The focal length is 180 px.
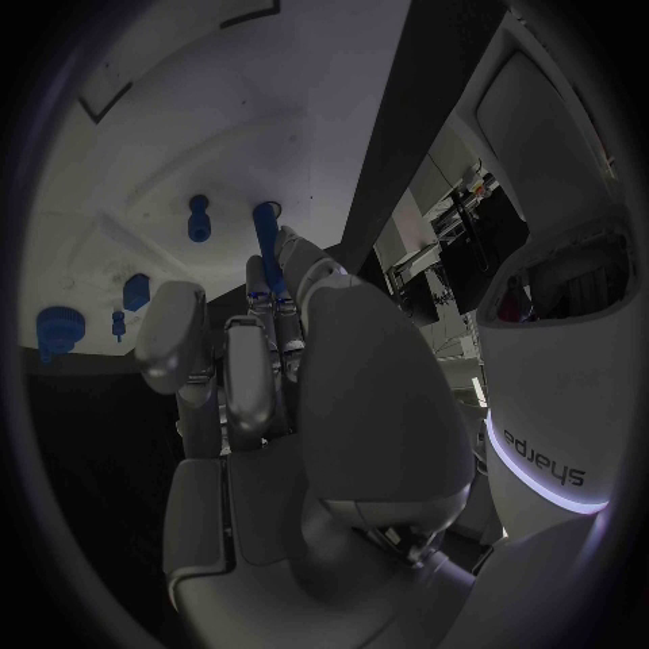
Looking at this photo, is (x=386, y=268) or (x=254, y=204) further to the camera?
(x=386, y=268)

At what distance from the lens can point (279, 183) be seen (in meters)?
0.107

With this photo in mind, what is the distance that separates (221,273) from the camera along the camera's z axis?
0.171 metres

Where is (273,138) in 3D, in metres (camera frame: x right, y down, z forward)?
(-0.025, -0.080, 0.077)

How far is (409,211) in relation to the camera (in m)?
1.248

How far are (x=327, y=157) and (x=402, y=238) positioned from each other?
1.362m

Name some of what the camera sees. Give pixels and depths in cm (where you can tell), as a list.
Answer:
- knob (57, 329)
- slim blue peg (267, 229): 11.8 cm
- short blue peg (200, 218): 8.3 cm

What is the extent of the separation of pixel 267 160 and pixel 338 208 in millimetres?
100

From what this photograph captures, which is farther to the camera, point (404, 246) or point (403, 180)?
point (404, 246)

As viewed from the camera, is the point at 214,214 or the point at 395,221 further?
the point at 395,221

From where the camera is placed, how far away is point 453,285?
3.077ft

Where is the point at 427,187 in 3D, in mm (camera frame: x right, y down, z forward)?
(574, -583, 763)

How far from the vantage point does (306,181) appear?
11.7 cm

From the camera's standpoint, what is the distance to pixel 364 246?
30.0 cm

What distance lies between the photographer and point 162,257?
107mm

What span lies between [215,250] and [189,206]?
0.171 feet

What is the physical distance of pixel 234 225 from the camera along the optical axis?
122mm
